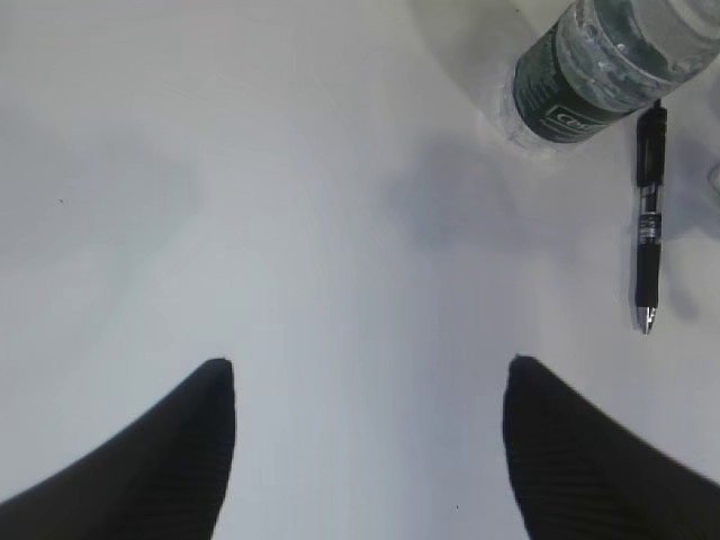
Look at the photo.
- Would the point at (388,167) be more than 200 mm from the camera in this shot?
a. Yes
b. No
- a. Yes
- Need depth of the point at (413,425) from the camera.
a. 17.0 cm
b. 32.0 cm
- b. 32.0 cm
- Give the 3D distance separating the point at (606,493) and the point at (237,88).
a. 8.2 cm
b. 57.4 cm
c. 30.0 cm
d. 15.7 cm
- c. 30.0 cm
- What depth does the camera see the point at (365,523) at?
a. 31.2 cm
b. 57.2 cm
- a. 31.2 cm
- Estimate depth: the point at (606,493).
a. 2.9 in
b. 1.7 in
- a. 2.9 in
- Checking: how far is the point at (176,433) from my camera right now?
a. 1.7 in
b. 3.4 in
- b. 3.4 in
